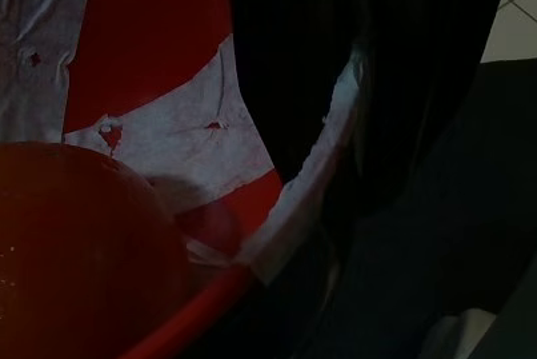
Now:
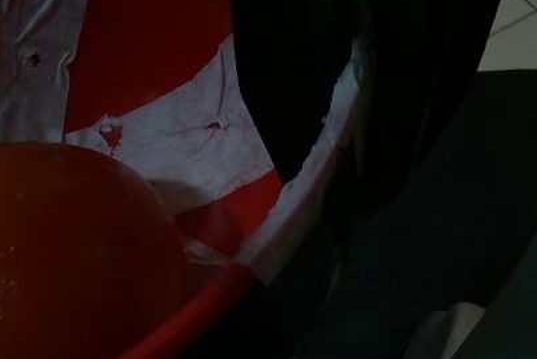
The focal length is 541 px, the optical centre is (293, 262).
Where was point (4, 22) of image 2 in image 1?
moved
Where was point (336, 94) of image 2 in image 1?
on the gripper
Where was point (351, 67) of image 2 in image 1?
on the gripper
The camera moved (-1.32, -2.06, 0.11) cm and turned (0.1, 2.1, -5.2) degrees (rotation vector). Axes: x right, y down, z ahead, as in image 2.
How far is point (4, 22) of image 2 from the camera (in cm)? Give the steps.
Same point in image 1: it moved, so can't triangulate
Estimated depth ~ 14.2 cm
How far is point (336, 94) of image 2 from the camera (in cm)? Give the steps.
Same point in image 1: it moves with the camera, so can't triangulate
Estimated depth ~ 6.9 cm
